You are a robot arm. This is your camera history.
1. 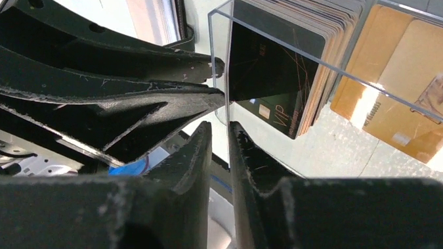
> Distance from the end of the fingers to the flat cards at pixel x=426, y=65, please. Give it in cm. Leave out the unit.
11.5
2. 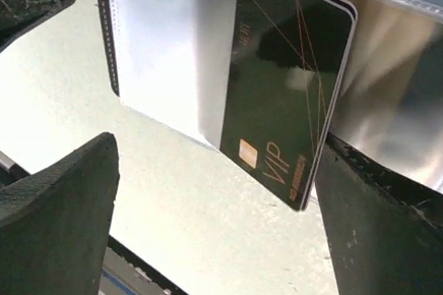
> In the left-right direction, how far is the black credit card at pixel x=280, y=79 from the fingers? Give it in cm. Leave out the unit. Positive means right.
2.0
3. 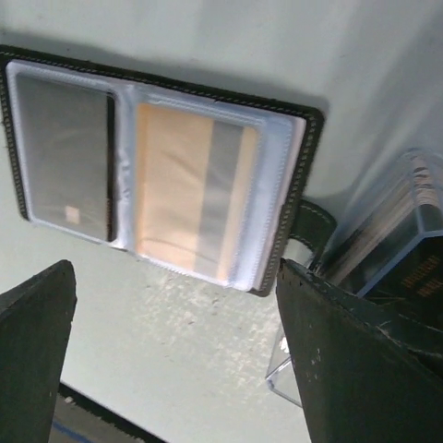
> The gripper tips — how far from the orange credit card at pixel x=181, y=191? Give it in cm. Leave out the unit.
5.5
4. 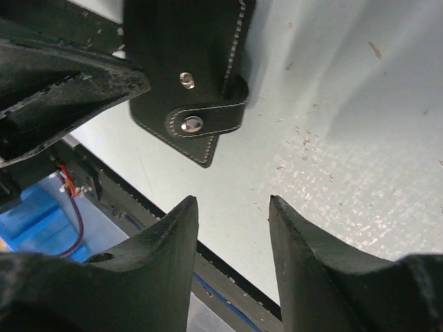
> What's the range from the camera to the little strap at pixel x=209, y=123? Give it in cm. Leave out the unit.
14.4
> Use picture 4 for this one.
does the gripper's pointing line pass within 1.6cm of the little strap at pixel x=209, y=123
no
